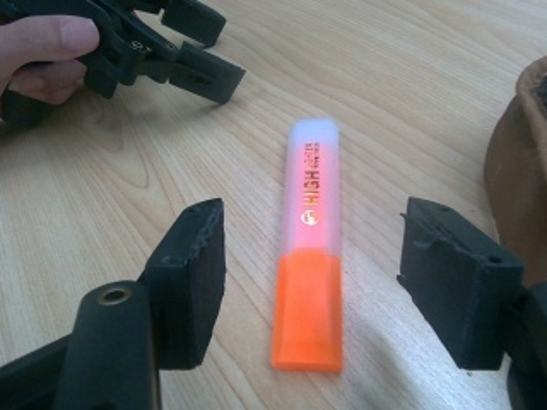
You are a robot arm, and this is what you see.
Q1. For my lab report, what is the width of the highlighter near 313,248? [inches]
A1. About 0.9 inches

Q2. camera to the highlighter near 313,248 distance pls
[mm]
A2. About 143 millimetres

